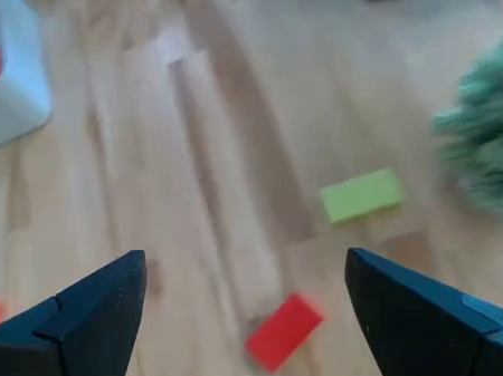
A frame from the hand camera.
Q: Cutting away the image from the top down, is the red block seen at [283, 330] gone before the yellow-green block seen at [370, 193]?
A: No.
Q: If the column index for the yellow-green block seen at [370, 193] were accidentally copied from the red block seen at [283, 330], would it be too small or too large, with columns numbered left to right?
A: Too small.
